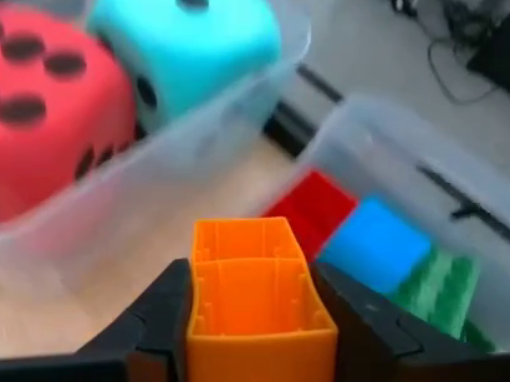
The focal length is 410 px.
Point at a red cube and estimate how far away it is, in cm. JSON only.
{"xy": [5, 96], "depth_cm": 14.3}
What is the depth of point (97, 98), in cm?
15.4
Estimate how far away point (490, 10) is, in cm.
174.7
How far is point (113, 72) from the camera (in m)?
0.164
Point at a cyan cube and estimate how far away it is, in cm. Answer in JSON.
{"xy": [378, 246], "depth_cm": 16.3}
